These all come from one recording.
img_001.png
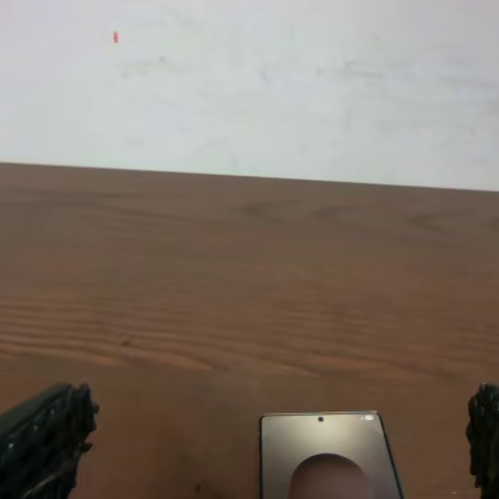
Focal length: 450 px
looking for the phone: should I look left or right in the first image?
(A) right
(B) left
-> (A)
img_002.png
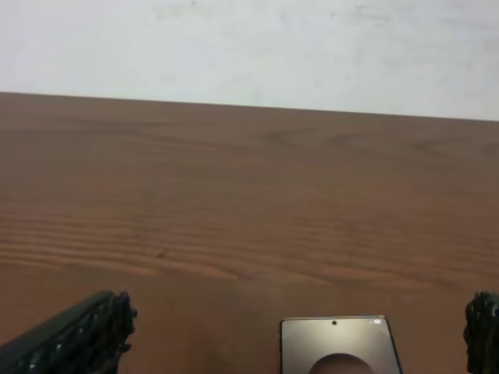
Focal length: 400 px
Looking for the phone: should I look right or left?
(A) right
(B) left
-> (A)
